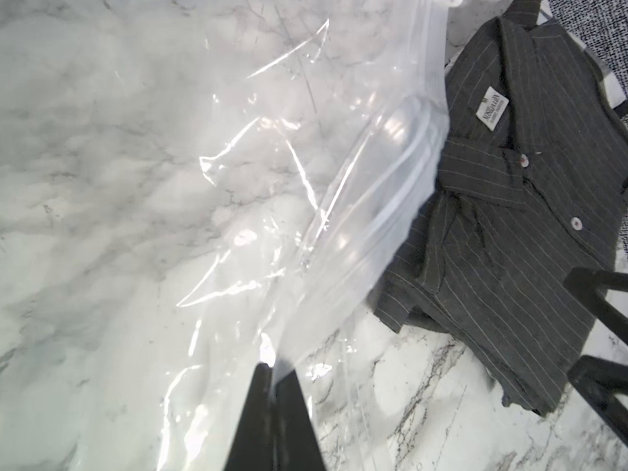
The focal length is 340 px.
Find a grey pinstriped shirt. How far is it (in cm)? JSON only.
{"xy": [520, 218], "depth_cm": 29.1}
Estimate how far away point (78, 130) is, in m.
0.18
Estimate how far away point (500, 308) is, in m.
0.26
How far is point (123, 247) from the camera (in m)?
0.19
